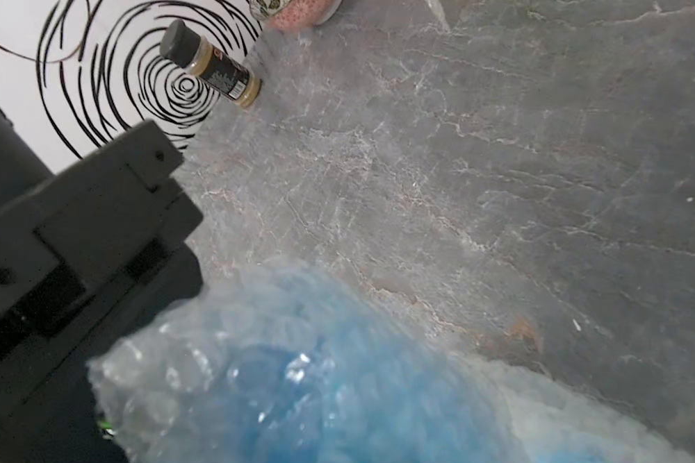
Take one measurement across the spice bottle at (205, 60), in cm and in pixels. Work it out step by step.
True size ≈ 11.0 cm
Edges: (165, 34), (257, 94)
Size in the image = √((257 - 165)² + (94 - 34)²) = 110 px
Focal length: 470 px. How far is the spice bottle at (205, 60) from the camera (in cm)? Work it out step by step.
Depth = focal length × true size / size in the image = 470 × 11.0 / 110 = 47.0 cm
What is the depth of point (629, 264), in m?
0.218
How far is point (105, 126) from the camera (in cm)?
63.8
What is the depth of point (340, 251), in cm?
35.3
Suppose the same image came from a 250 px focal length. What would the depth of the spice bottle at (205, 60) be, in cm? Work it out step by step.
Depth = focal length × true size / size in the image = 250 × 11.0 / 110 = 25.0 cm
